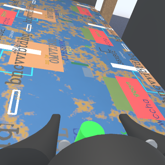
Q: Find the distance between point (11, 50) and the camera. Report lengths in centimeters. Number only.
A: 39.1
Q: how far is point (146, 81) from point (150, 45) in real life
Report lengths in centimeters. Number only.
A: 55.8
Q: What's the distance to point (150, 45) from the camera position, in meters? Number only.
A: 0.940
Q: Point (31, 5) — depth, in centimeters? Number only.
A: 72.2
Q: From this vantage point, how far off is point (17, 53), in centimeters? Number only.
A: 38.8
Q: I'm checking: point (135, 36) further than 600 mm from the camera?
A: yes
